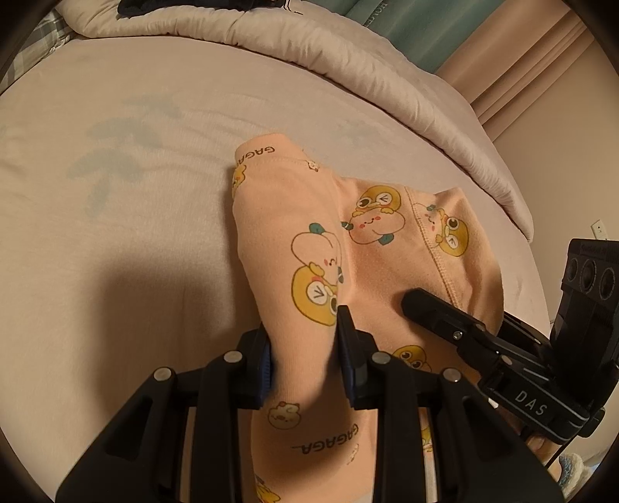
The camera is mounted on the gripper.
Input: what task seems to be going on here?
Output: it looks like a piece of clothing is being handled or folded on a bed.
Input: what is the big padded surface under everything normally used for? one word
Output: sleeping
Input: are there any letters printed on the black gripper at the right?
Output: yes, it has the letters das on it.
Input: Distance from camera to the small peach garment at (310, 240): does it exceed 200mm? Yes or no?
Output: No.
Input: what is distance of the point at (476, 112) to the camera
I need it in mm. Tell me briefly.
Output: Estimated at 940mm.
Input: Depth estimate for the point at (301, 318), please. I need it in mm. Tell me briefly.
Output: About 92mm.
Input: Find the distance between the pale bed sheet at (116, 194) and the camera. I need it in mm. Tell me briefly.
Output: 108mm.
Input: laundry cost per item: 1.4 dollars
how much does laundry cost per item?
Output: 1.4 dollars
